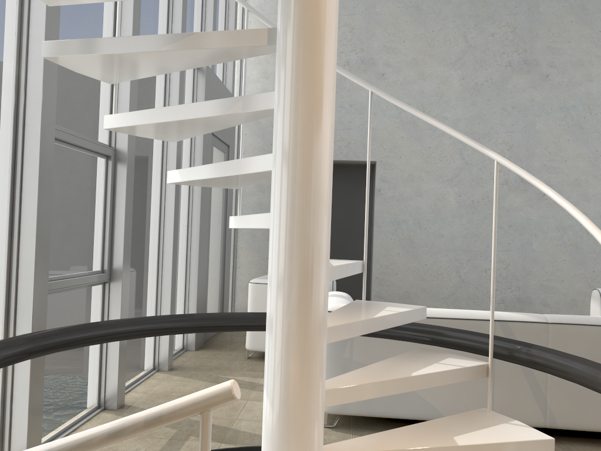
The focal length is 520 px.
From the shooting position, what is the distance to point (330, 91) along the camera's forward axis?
65.0 inches

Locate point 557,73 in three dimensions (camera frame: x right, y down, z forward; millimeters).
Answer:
(3226, -1914, 6540)

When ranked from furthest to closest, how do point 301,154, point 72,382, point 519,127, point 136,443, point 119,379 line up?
point 519,127 > point 119,379 > point 72,382 > point 136,443 > point 301,154

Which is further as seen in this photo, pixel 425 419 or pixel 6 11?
pixel 425 419

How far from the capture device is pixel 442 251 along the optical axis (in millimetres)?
6628

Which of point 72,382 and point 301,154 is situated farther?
point 72,382

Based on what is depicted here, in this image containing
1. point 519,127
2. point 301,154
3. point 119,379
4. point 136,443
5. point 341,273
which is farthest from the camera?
point 519,127

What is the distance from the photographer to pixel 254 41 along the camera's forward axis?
173 cm

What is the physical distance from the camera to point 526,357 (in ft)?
7.02

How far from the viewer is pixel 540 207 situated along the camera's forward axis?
653cm

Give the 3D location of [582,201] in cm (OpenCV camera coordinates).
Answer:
(351, -30, 648)

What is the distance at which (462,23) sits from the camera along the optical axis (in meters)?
6.66

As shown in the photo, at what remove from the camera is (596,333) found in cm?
289

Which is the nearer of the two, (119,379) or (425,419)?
(425,419)

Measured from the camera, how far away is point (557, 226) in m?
6.51

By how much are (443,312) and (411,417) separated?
24.6 inches

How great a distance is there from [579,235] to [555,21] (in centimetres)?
270

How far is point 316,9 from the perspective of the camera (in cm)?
162

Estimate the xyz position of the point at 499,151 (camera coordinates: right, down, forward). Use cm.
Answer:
(252, -93, 659)

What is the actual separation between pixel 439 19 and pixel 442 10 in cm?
11

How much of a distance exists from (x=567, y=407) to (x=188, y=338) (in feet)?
10.5

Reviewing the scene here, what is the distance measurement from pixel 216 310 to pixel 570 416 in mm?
3734

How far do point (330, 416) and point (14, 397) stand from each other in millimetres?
1769
